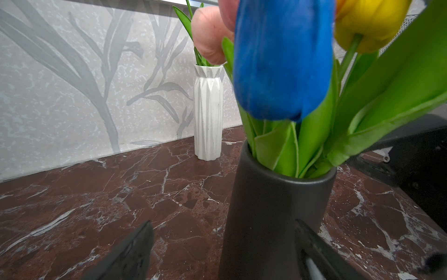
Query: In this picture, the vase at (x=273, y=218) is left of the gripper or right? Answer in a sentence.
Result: To grasp the vase at (x=273, y=218), the jaws have to slide right.
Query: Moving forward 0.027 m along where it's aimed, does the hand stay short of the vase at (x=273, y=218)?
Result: no
